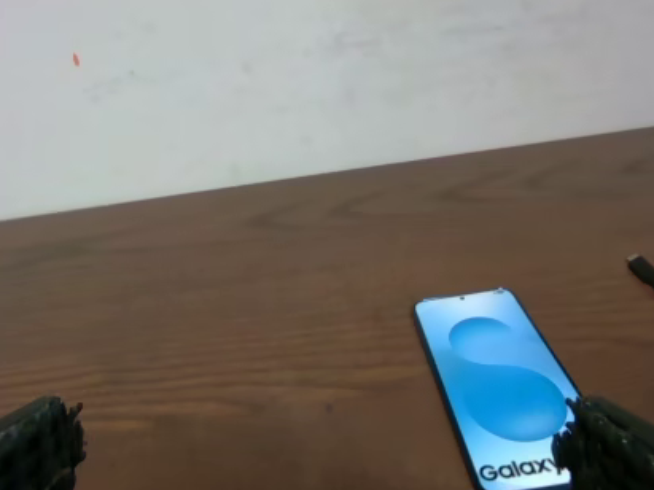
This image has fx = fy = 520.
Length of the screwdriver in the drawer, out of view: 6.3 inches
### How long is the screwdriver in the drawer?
6.3 inches

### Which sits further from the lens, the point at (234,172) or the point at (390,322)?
The point at (234,172).

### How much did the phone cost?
Can't tell from the photo.

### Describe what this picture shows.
A smartphone with a lit blue screen lies on a brown wood-grain surface against a whitish wall, with dark gripper fingers at the lower corners and a small black object at the right edge.

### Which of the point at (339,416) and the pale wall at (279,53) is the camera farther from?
The pale wall at (279,53).

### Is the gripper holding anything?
It isn't gripping anything, though its right finger overlaps the phone in view.

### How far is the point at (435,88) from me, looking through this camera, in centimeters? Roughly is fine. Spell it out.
Sixty centimetres.

